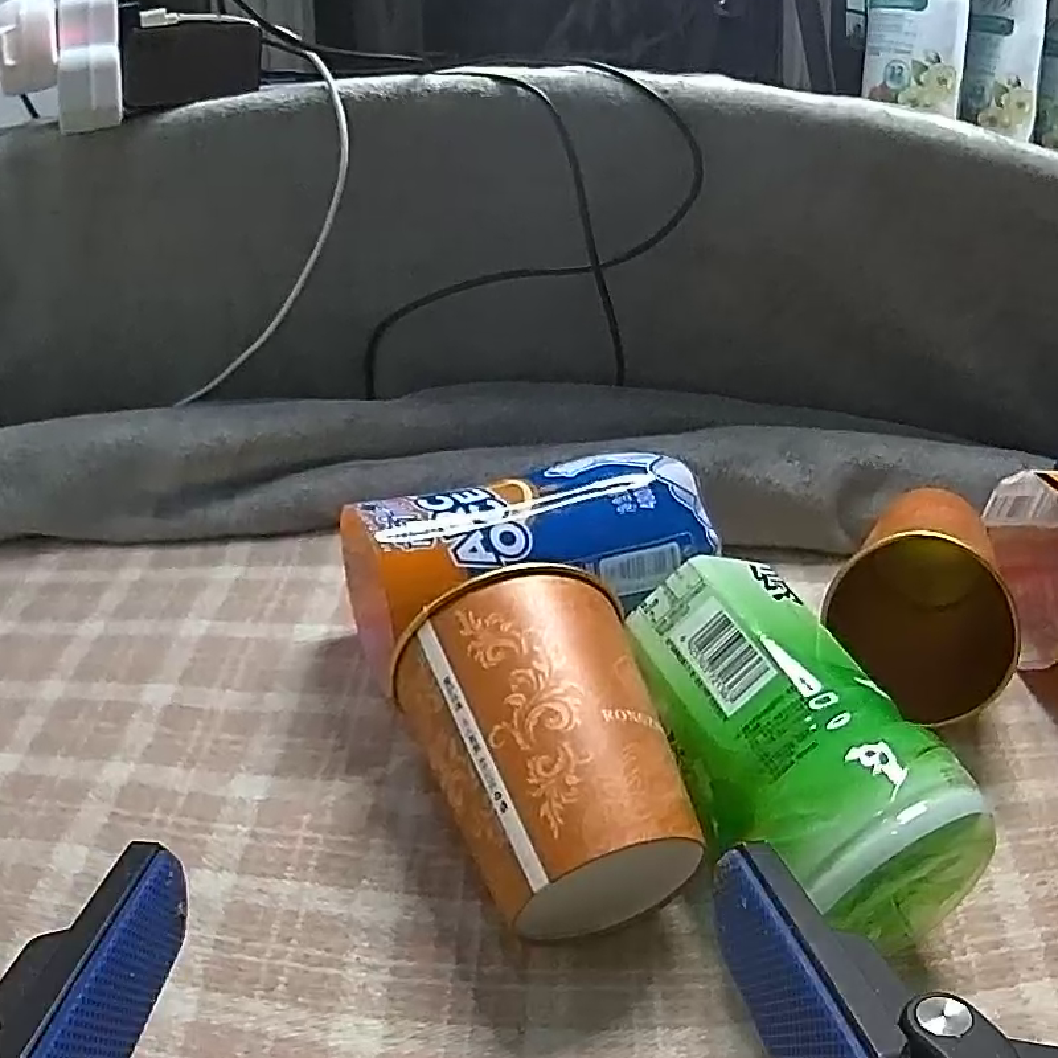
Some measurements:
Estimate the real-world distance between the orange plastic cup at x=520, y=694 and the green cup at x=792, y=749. About 6.9 cm.
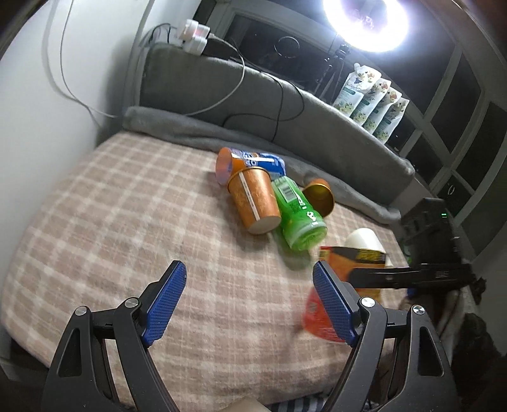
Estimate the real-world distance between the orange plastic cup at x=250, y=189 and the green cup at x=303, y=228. About 9.2 cm.
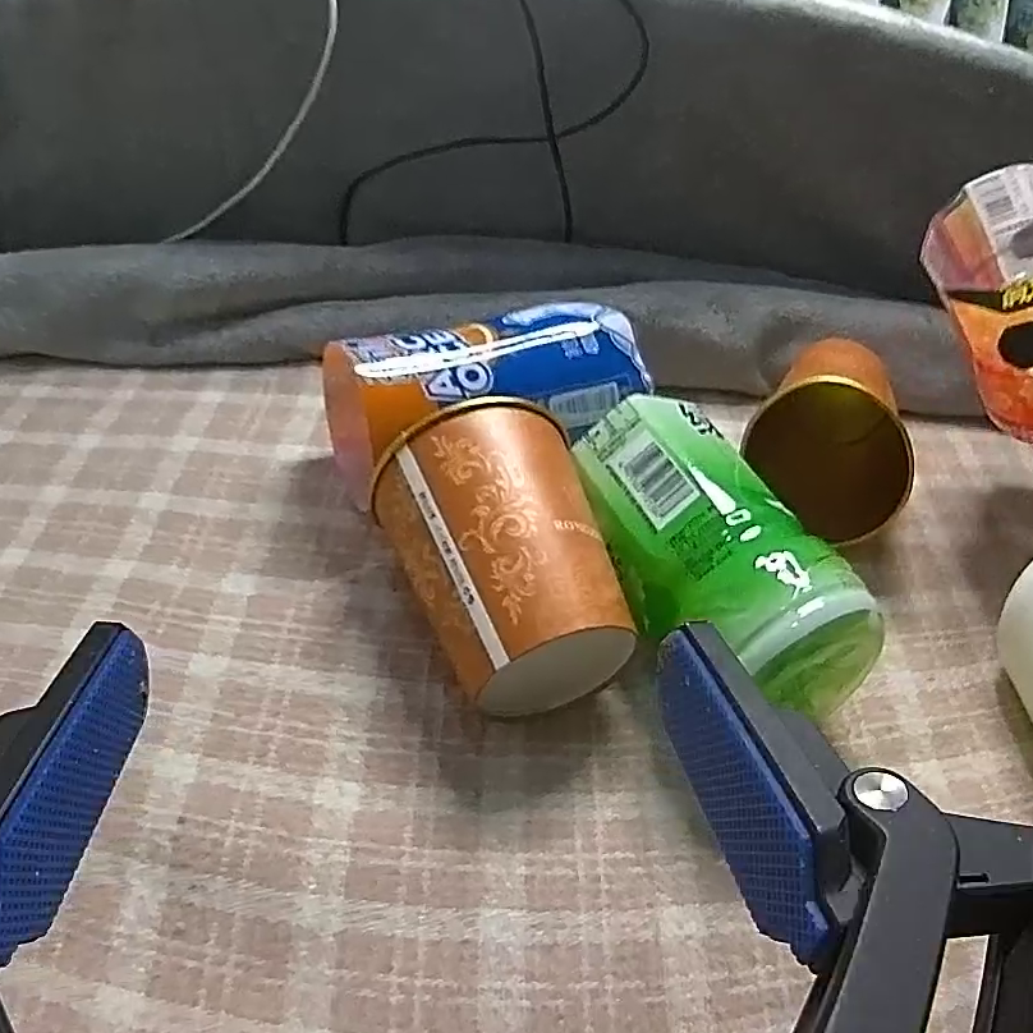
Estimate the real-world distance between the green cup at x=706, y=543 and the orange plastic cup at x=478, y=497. About 7.0 cm.
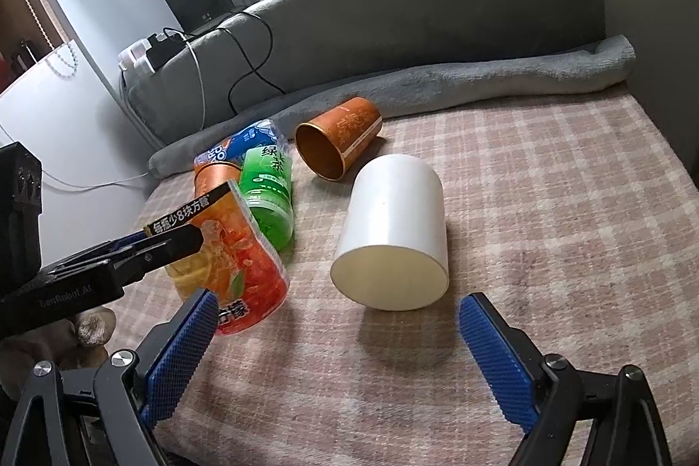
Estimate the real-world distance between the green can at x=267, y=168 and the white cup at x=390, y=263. About 19.6 cm.
